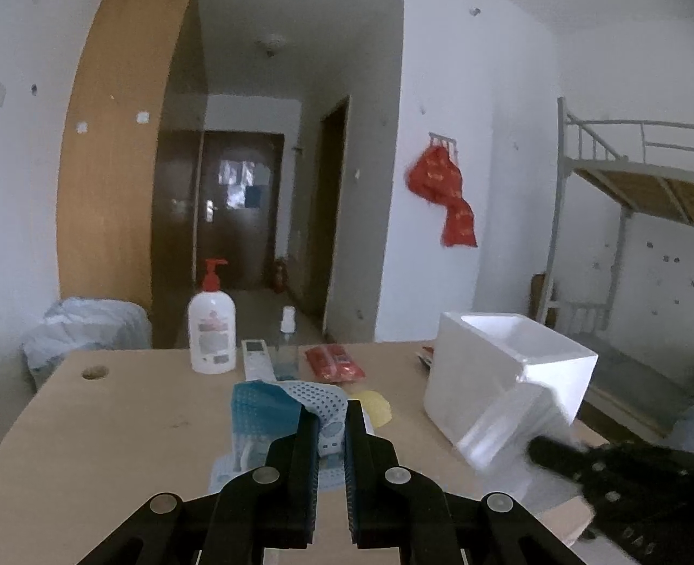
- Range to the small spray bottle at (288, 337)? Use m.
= 0.53
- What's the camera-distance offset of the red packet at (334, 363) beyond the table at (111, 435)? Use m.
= 0.23
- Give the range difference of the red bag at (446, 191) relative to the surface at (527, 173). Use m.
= -0.35
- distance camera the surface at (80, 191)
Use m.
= 1.28
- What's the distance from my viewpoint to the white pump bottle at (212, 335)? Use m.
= 0.51
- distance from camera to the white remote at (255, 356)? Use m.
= 0.58
